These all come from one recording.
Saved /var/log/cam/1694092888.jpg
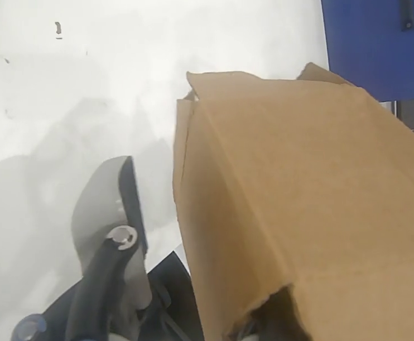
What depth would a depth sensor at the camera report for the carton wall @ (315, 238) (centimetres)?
Roughly 7.1 cm
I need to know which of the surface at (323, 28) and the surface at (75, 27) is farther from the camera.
The surface at (323, 28)
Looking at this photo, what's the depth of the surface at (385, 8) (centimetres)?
Roughly 51.5 cm
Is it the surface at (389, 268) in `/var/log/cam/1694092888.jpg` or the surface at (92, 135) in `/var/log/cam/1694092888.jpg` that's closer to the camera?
The surface at (389, 268) in `/var/log/cam/1694092888.jpg`
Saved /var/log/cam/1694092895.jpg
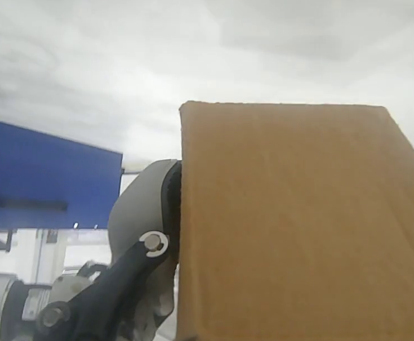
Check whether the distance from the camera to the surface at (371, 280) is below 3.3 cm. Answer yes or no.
No
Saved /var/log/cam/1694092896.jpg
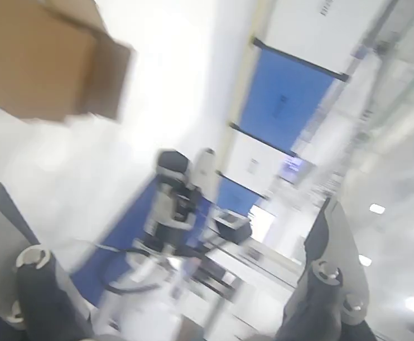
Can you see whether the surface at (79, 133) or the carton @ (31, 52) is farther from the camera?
The surface at (79, 133)
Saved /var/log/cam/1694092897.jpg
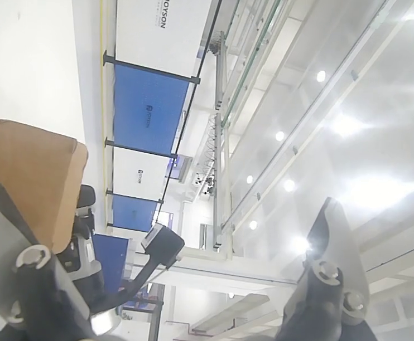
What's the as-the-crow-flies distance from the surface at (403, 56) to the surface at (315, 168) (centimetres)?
Roughly 241.4 cm
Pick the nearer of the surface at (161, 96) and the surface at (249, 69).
The surface at (161, 96)
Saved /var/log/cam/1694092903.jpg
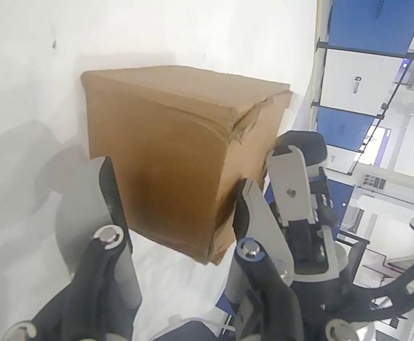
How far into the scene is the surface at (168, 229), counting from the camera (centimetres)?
Roughly 12.7 cm
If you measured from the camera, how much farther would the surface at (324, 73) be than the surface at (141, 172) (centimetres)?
Roughly 411.2 cm
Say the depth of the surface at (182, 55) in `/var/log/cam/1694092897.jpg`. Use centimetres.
Roughly 314.5 cm
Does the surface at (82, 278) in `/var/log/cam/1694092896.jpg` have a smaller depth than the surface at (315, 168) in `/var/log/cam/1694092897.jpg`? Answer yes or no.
Yes
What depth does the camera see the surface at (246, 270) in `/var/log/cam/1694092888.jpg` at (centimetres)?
Roughly 7.2 cm
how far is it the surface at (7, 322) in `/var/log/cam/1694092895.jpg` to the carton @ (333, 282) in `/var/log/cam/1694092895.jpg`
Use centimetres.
Roughly 28.8 cm
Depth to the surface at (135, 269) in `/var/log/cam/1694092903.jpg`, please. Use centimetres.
Roughly 22.6 cm
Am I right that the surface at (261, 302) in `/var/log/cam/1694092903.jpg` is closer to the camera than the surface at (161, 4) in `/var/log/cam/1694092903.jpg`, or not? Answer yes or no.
Yes
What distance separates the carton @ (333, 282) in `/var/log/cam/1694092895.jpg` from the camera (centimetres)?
Roughly 6.6 cm
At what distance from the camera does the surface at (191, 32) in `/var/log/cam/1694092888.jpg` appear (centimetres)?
Roughly 27.9 cm
